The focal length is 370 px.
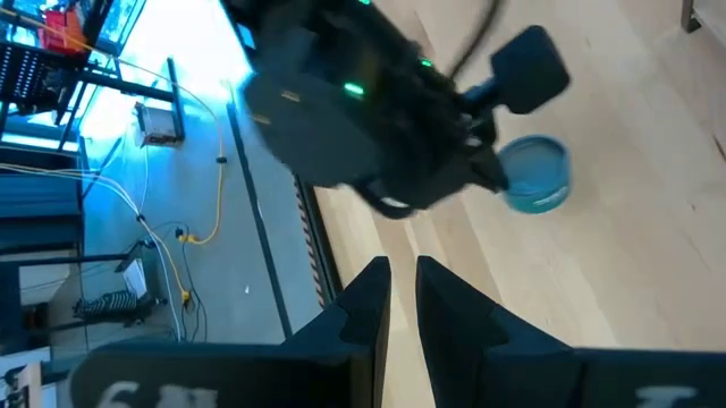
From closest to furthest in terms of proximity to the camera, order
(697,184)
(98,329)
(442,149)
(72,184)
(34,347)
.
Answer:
(442,149) → (697,184) → (34,347) → (98,329) → (72,184)

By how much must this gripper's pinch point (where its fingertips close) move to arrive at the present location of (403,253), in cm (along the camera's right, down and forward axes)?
(4.3, 4.6, 41.9)

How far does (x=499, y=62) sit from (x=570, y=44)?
0.686 feet

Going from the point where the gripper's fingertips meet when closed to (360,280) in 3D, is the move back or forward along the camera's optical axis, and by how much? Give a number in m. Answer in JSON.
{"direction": "back", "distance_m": 0.024}

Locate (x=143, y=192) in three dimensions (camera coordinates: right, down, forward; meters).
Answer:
(-2.012, -0.141, 3.290)

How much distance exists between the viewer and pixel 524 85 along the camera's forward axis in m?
0.235

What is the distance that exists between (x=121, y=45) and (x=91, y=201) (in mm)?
1800

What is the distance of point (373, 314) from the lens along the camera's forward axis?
0.068 m

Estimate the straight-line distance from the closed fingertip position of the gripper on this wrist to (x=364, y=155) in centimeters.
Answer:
9.9

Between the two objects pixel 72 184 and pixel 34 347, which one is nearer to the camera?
pixel 34 347

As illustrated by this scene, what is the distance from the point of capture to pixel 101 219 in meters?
3.934

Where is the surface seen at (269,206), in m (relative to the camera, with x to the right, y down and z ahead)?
(-0.566, -0.005, 2.146)

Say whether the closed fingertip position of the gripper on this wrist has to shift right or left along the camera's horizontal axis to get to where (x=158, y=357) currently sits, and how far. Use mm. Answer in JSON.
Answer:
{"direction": "left", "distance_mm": 30}

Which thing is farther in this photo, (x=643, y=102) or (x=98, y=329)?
(x=98, y=329)

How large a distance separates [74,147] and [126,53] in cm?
130.4

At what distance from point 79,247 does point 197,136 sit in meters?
2.611

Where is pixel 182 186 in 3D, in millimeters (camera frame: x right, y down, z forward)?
(-1426, -165, 2828)

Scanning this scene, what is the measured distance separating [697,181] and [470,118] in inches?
9.23

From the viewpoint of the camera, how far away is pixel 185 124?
2.829 m

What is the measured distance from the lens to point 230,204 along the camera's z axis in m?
2.403

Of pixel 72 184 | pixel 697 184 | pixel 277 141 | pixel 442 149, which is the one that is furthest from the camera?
pixel 72 184

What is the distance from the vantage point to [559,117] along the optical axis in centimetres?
40.5

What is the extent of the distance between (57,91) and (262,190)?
124.8cm

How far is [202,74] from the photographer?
8.826 feet

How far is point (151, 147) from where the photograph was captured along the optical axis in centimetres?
320.0

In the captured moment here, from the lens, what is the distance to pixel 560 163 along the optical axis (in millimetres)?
313

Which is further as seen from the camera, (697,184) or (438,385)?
(697,184)
